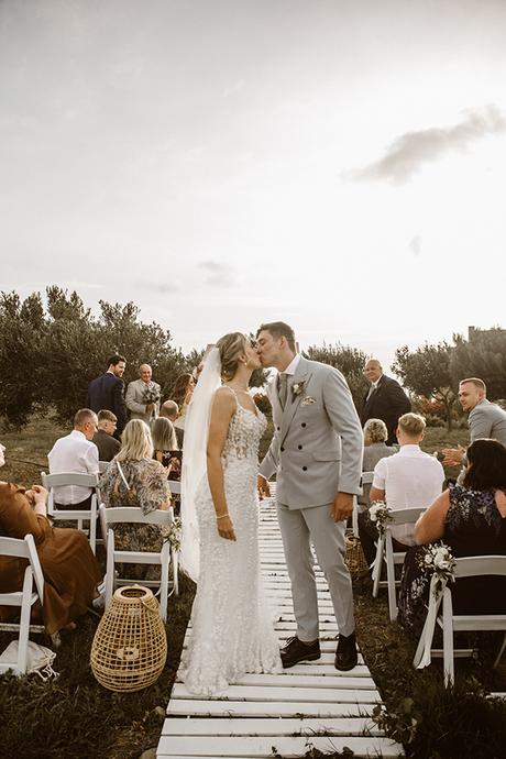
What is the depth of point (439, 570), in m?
3.38
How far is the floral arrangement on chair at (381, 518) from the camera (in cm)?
459.0
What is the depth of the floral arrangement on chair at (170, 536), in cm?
446.1
